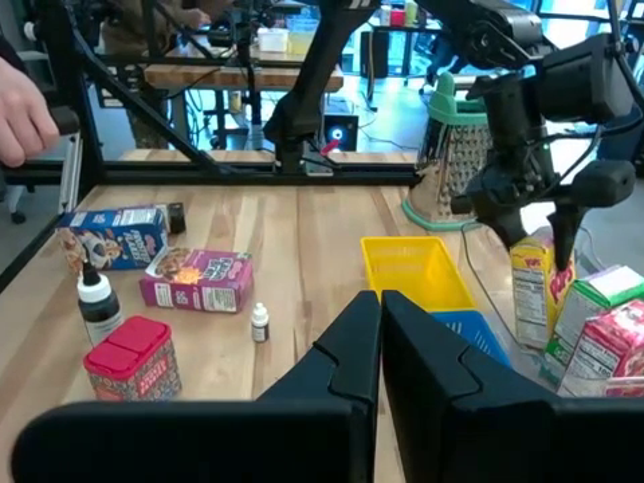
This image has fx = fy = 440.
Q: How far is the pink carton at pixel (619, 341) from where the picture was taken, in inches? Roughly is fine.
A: About 13 in
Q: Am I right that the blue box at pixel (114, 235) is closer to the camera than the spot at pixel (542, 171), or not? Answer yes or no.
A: No
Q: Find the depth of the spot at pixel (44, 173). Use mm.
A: About 828 mm
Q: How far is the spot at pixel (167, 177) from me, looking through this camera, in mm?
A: About 839 mm
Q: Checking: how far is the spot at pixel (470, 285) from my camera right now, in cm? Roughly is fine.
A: About 60 cm
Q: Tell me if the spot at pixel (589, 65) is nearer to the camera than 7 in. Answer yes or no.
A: No
